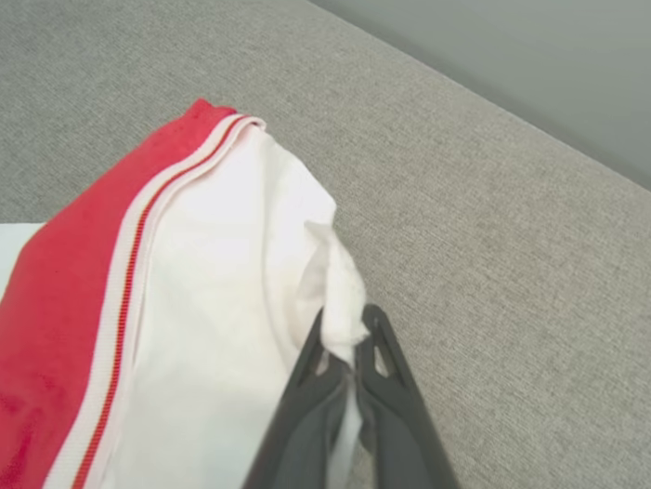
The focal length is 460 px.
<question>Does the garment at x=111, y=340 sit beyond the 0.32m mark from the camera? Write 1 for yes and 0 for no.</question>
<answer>0</answer>
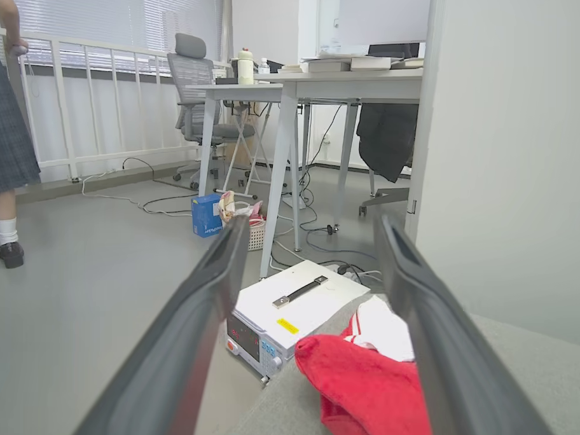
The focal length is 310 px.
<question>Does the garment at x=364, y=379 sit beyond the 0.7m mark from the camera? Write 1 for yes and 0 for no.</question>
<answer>0</answer>
